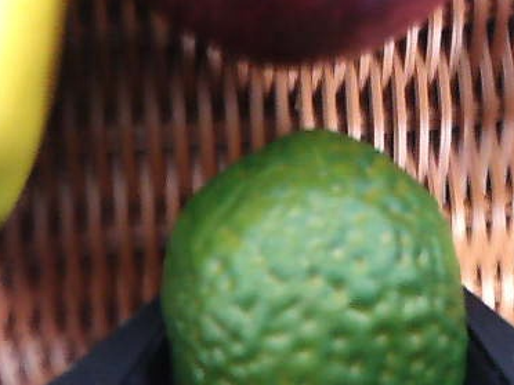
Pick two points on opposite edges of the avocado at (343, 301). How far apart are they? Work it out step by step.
Actual size ≈ 4.4 cm
Endpoints: (162, 301), (464, 301)
Size in the image = 464 − 162 = 302 px
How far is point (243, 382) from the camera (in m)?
0.079
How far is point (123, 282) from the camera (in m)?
0.142
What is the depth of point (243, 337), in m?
0.080
